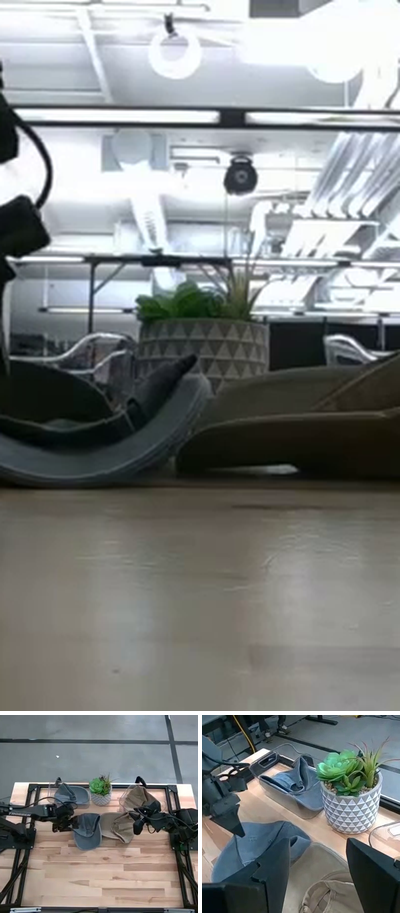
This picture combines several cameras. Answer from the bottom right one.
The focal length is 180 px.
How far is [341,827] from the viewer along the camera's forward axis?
0.420m

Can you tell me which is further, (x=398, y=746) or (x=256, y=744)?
(x=256, y=744)

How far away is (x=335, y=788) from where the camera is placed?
0.370 meters

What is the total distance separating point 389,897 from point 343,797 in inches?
11.61

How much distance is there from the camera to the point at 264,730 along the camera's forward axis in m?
2.938

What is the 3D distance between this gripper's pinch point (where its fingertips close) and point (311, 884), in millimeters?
273

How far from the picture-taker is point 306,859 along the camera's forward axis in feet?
1.259

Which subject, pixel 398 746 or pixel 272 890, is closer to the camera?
pixel 272 890

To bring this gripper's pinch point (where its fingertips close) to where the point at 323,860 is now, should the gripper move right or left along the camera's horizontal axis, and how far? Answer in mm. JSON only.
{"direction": "right", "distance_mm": 32}

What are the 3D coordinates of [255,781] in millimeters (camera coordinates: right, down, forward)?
(-176, -127, 695)

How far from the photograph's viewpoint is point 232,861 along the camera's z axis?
0.413m

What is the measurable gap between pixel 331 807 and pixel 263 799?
11.58 inches

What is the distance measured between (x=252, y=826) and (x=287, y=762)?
0.359 m

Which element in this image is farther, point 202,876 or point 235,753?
point 235,753

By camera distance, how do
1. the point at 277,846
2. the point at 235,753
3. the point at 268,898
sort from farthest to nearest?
1. the point at 235,753
2. the point at 277,846
3. the point at 268,898

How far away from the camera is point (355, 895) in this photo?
0.293 metres

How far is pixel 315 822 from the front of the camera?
0.482m

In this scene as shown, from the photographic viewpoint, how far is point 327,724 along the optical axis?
9.706 ft

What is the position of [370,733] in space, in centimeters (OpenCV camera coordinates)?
(95.9, -110.3, 243.4)

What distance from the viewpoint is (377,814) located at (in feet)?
1.371

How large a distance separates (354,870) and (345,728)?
2.997m

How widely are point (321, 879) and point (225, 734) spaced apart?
3121 mm

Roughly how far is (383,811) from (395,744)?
2.084m

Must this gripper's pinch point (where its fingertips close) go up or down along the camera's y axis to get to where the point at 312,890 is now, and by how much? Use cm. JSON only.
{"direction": "down", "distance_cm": 12.7}

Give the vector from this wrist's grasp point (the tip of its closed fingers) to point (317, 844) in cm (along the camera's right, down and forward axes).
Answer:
(2.0, 4.3, 24.7)

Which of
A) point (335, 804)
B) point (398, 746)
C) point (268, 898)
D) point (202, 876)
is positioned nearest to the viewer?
point (268, 898)

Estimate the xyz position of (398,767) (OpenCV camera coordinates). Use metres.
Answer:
(1.005, -0.481, 1.822)
